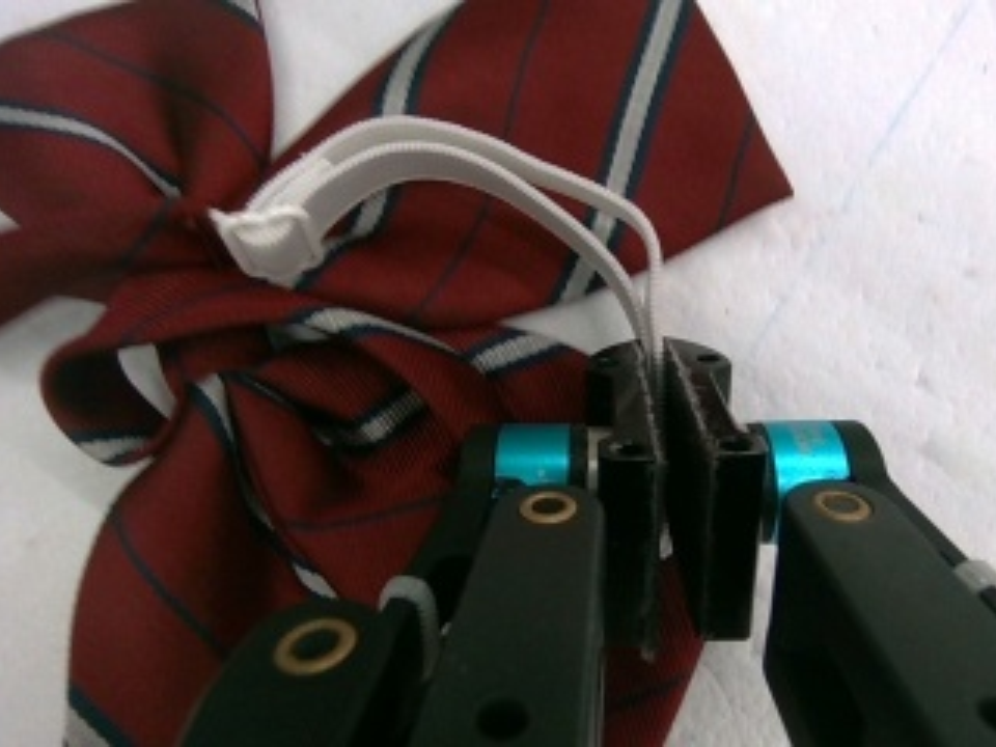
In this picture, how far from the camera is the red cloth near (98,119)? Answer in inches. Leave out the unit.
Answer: 4
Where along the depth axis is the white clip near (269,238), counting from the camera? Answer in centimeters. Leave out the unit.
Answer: 9
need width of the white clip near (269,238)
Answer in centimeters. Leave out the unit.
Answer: 1
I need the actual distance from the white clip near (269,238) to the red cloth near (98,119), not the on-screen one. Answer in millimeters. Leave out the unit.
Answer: 43
